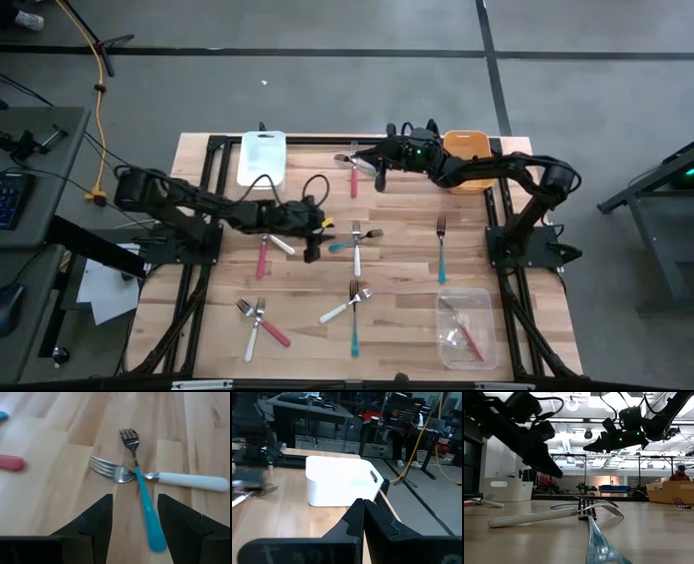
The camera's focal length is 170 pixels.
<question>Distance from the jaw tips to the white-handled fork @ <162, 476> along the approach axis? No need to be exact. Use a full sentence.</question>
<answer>Depth-wise, along the approach, the white-handled fork @ <162, 476> lies in front of the fingers by 9cm.</answer>
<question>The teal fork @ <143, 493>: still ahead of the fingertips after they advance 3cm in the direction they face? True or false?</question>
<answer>True</answer>
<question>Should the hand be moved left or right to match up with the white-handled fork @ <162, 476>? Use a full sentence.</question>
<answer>In the photo, the white-handled fork @ <162, 476> is found to the right of the gripper.</answer>
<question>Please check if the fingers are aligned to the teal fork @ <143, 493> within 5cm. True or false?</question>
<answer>True</answer>
